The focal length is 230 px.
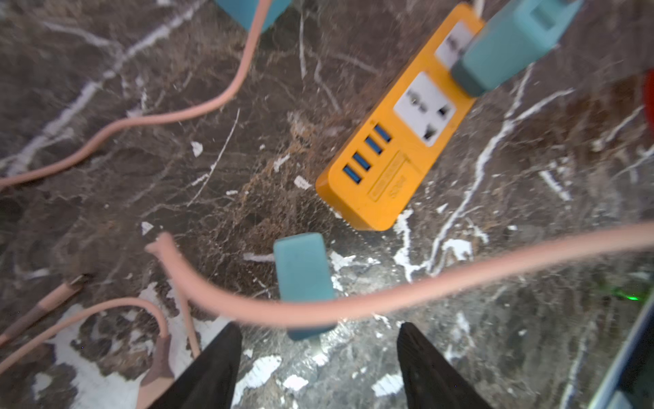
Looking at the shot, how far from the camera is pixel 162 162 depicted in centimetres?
13.8

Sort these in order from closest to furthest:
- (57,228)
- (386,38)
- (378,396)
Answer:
(57,228) → (378,396) → (386,38)

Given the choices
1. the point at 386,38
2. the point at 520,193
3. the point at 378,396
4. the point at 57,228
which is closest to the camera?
the point at 57,228

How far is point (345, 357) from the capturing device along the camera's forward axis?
0.509ft

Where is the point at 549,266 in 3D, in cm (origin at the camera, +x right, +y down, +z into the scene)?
(20.3, 5.2, 20.1)

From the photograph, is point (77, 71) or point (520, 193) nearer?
point (77, 71)

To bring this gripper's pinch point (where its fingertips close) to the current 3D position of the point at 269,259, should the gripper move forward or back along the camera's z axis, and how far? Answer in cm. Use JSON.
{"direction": "forward", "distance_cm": 5.3}

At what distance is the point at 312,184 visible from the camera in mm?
158

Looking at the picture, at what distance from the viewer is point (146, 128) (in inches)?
5.41

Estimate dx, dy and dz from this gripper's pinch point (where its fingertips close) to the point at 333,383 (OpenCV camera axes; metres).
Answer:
(0.009, 0.062, 0.057)

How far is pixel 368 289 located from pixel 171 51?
0.19 meters

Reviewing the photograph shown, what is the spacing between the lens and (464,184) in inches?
7.32

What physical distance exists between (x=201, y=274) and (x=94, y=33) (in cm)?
14.8

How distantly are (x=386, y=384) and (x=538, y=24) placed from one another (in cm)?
21.4

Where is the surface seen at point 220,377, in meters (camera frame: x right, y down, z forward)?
(-0.031, 0.052, 0.073)

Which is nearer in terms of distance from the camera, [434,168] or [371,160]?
[371,160]

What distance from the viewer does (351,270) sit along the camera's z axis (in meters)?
0.16

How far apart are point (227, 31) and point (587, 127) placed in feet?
1.09

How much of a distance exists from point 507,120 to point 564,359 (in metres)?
0.20

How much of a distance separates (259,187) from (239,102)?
0.05 m

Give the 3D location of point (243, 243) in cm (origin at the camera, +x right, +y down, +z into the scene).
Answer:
(-4.9, 2.4, 14.5)

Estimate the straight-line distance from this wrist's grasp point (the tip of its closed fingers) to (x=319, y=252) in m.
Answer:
0.03

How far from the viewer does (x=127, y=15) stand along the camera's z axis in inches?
5.47

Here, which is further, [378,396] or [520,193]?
[520,193]

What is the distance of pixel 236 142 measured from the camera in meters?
0.15

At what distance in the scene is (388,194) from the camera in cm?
13.6

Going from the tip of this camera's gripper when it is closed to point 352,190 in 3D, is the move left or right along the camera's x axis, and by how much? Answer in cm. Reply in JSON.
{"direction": "right", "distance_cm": 1.8}
